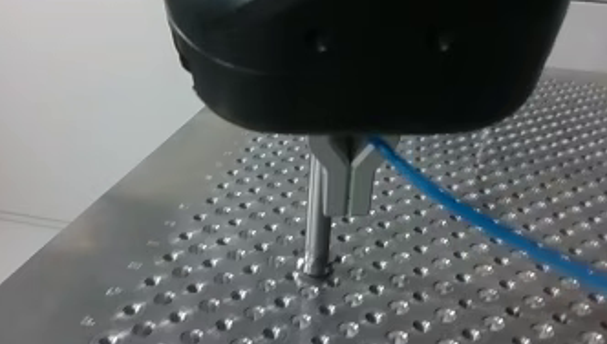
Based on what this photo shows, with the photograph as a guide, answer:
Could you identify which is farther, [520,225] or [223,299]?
[520,225]

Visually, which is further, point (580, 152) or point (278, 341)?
point (580, 152)

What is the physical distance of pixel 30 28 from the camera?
1.267 m

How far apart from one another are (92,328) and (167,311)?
0.029 metres

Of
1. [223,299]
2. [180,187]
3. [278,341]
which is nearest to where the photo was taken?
[278,341]

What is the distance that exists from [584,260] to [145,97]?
1144 millimetres

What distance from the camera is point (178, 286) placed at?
0.249 m

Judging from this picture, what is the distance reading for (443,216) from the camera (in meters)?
0.320

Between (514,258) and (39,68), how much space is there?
1.287 m

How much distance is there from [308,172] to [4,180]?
4.472 ft

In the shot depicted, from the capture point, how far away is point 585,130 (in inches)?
18.31

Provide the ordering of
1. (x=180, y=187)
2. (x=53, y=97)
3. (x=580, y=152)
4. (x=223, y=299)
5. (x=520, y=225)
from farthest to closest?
(x=53, y=97) > (x=580, y=152) > (x=180, y=187) > (x=520, y=225) > (x=223, y=299)

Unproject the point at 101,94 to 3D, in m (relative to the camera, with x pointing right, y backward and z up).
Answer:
(-0.472, -1.305, 0.182)

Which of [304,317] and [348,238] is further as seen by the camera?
[348,238]

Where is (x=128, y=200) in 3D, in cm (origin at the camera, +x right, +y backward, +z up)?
(-10.0, -31.9, -1.6)

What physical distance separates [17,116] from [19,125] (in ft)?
0.077

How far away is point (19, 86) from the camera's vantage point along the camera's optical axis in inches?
52.83

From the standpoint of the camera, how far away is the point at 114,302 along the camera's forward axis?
0.237 meters

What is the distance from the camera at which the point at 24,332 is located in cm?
21.8

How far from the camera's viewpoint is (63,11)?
1233mm

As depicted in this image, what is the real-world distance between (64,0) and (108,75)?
0.589ft

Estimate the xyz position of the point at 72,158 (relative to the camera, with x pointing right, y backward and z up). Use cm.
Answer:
(-57.9, -139.9, 3.4)

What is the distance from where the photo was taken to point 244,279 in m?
0.256
